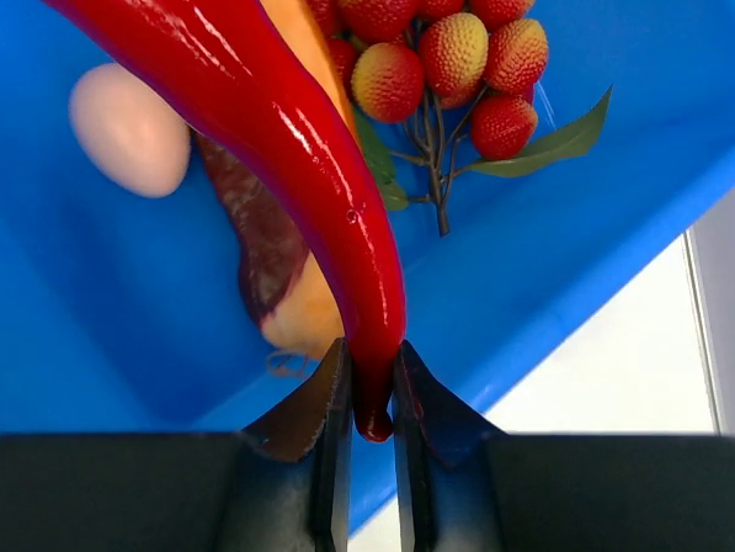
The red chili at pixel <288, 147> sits 9 centimetres from the camera.
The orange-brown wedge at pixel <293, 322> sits 25 centimetres from the camera.
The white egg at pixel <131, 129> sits 22 centimetres from the camera.
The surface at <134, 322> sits 25 centimetres from the camera.
